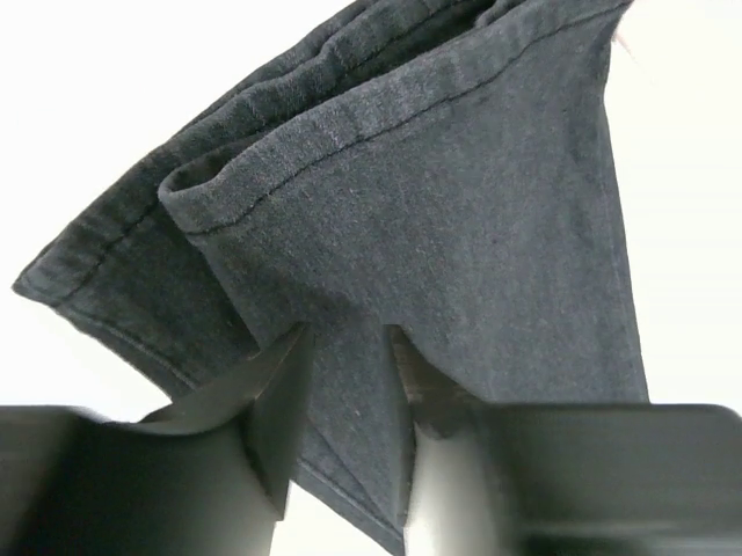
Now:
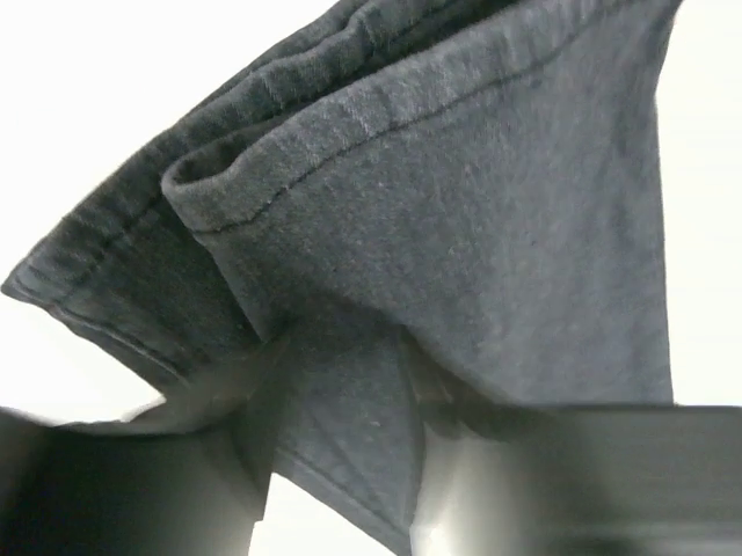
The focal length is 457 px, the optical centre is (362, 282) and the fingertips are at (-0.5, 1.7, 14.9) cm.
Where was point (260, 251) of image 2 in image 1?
[245, 251]
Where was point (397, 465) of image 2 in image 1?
[376, 451]
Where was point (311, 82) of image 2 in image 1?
[289, 102]
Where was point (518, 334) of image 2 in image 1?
[486, 327]
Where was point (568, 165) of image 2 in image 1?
[524, 171]
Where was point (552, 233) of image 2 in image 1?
[512, 233]
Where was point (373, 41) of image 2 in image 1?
[344, 65]
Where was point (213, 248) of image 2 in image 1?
[204, 248]
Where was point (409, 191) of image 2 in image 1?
[377, 196]
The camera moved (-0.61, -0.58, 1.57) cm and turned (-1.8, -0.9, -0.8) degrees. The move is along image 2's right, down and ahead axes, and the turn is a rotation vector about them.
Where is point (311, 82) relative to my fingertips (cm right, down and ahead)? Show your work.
Same point in image 1: (289, 102)
Lens distortion: small
Corrected for the turn = (289, 102) rotated by (1.8, 0.9, 0.8) degrees = (298, 85)
Parallax in x = 298 - 311 = -13 px
Pixels from centre = 298 - 362 = -64 px
Depth = (focal length * move right - pixels from centre * move ahead) / parallax = (457 * (-0.61) - (-64) * 1.57) / (-13) = (-278.77 - (-100.48)) / (-13) = -178.29 / (-13) = 13.7 cm
Right of the camera = (x - centre x) * depth / focal length = (311 - 362) * 13.7 / 457 = -1.5 cm
Down from the camera = (y - centre y) * depth / focal length = (82 - 282) * 13.7 / 457 = -6.0 cm
From the fingertips = (right, down, depth) - fingertips = (-1.5, -6.0, 13.7) - (-0.5, 1.7, 14.9) = (-1.0, -7.7, -1.2) cm
If I closed now, would that point be between the fingertips? no
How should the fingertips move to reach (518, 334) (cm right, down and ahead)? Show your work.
Same point in image 1: (486, 327)
Lens distortion: small
Corrected for the turn = (486, 327) rotated by (1.8, 0.9, 0.8) degrees = (493, 314)
Parallax in x = 493 - 518 = -25 px
Pixels from centre = 493 - 362 = 131 px
Depth = (focal length * move right - pixels from centre * move ahead) / parallax = (457 * (-0.61) - 131 * 1.57) / (-25) = (-278.77 - 205.67) / (-25) = -484.44 / (-25) = 19.4 cm
Right of the camera = (x - centre x) * depth / focal length = (518 - 362) * 19.4 / 457 = 6.6 cm
Down from the camera = (y - centre y) * depth / focal length = (334 - 282) * 19.4 / 457 = 2.2 cm
From the fingertips = (right, down, depth) - fingertips = (6.6, 2.2, 19.4) - (-0.5, 1.7, 14.9) = (7.1, 0.5, 4.5) cm
If I closed now, would that point be between the fingertips? no
